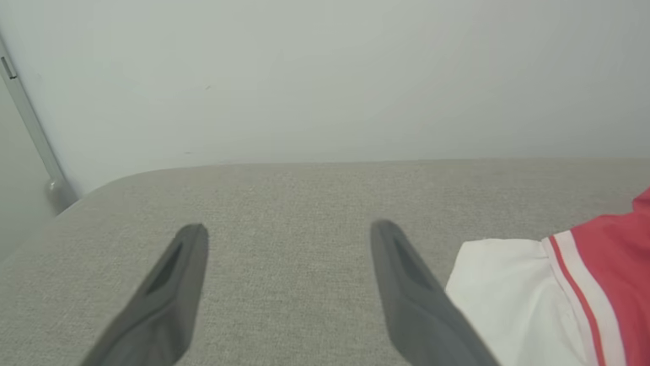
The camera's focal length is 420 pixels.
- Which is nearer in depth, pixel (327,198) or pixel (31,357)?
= pixel (31,357)
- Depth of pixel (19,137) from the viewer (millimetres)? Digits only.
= 697
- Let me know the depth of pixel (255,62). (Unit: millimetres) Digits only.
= 619
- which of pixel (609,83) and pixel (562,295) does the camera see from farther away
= pixel (609,83)
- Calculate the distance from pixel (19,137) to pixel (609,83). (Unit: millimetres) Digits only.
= 925
